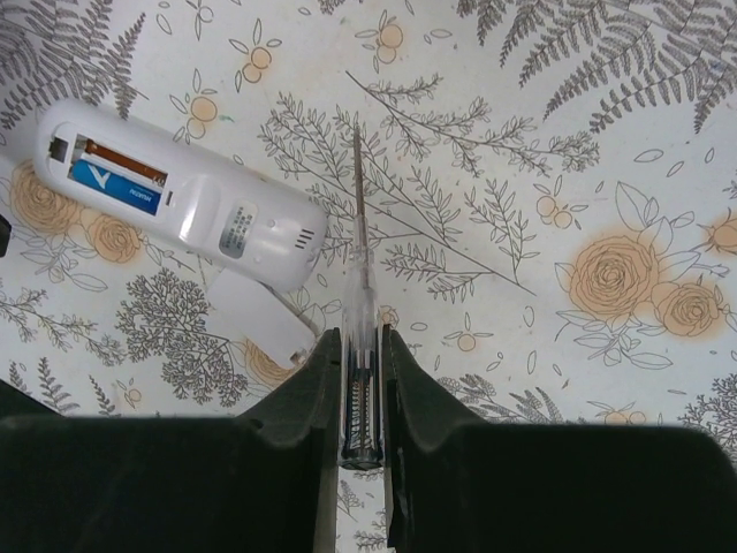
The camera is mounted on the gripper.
### How far away does the spot at pixel (219, 157) sit from the point where this was shot, in cm? Leave out the unit.
22.0

### Compared with the spot at pixel (287, 501), is the spot at pixel (407, 398) farther from the camera?
Yes

### Give me the direct distance from the spot at pixel (661, 63) to the spot at pixel (524, 199). Give it in cm. Leave out the unit.
8.0

